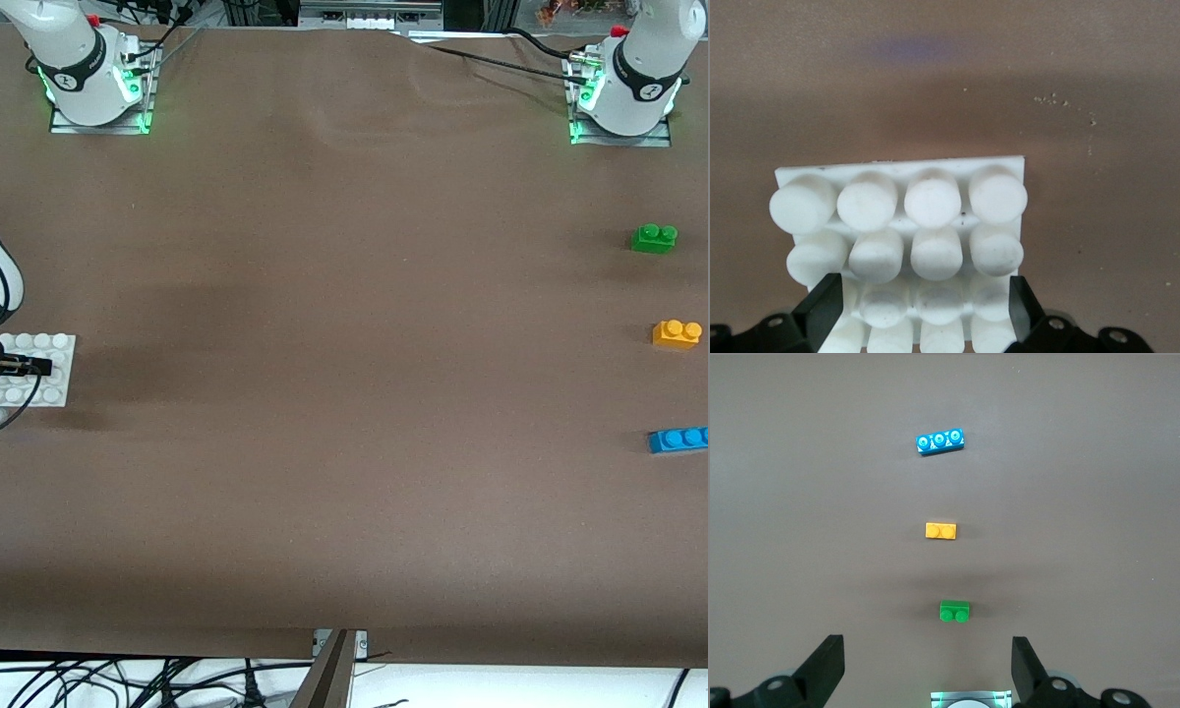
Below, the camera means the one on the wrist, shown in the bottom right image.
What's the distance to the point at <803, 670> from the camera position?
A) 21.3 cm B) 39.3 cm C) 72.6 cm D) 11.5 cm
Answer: D)
